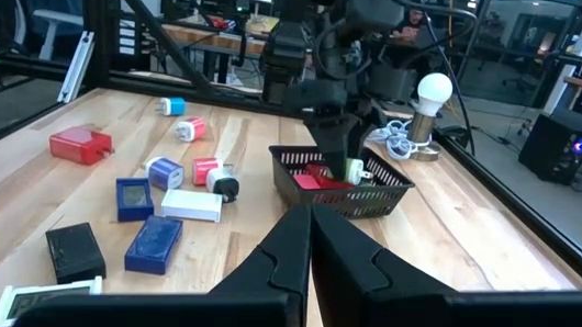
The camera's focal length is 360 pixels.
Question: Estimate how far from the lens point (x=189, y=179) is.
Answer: ~18.0 inches

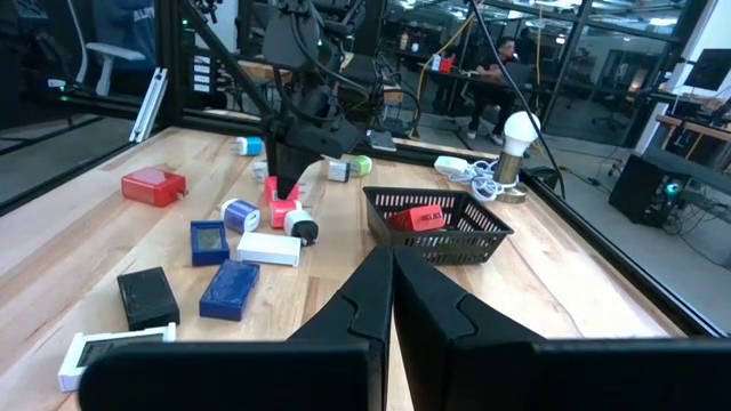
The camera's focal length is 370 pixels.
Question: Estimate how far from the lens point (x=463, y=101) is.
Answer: ~165.0 inches

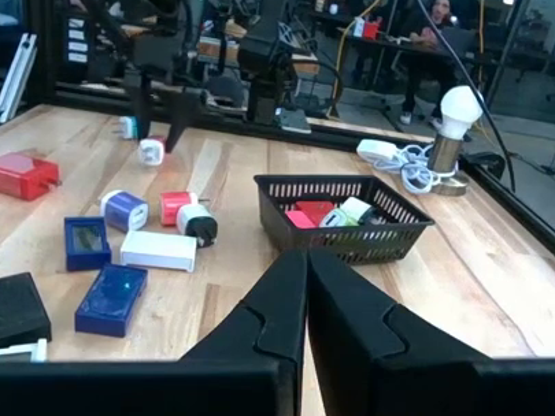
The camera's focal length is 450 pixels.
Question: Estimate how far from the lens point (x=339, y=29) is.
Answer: ~152.4 inches

